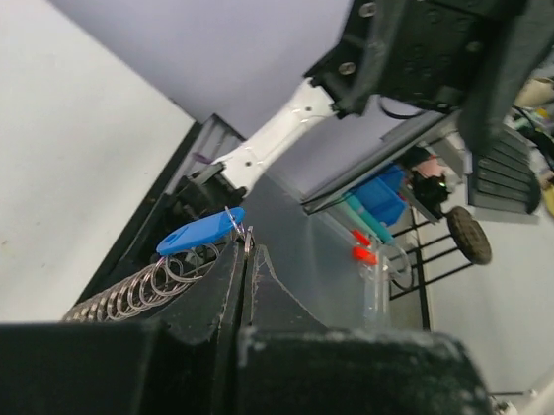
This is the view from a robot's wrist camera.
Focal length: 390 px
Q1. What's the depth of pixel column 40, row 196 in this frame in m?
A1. 0.50 metres

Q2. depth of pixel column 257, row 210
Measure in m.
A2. 0.78 metres

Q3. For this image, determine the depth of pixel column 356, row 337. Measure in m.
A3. 0.03 metres

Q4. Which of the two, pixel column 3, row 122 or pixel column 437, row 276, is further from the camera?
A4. pixel column 437, row 276

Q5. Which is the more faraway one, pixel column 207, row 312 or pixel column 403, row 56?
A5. pixel column 403, row 56

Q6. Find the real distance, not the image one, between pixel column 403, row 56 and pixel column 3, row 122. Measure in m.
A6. 0.54 metres

